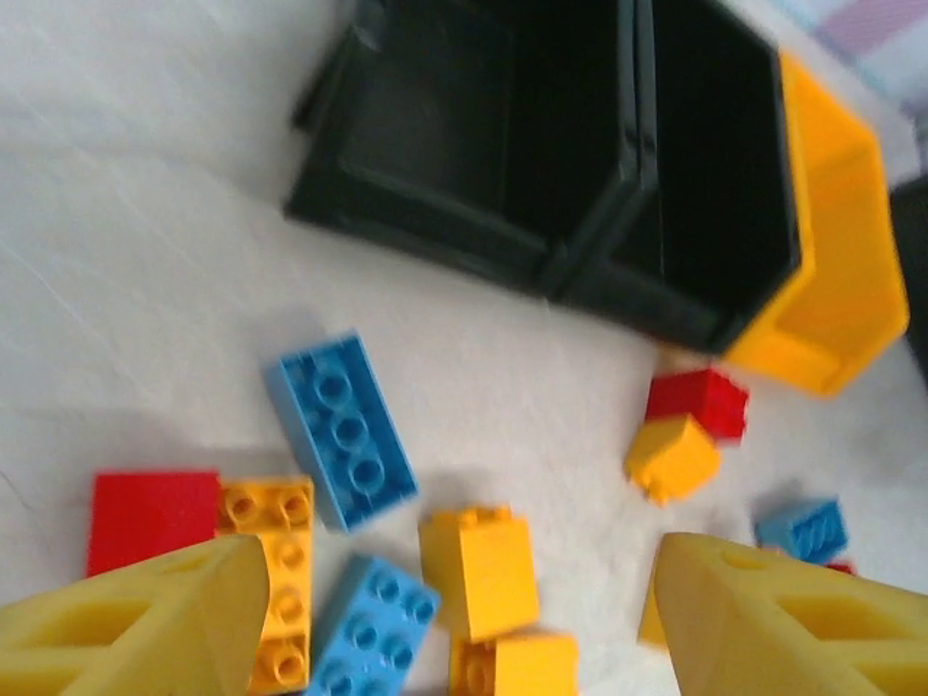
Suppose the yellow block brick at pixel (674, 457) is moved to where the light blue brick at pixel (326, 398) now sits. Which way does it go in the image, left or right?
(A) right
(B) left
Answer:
B
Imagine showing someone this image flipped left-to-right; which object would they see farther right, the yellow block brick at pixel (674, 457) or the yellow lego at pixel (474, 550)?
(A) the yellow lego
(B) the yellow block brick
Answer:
A
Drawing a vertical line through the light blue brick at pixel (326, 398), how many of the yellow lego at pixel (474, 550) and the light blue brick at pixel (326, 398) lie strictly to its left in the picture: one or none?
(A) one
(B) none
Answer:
B
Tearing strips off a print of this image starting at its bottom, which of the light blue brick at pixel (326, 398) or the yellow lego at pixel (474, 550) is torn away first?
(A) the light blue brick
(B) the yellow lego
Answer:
B
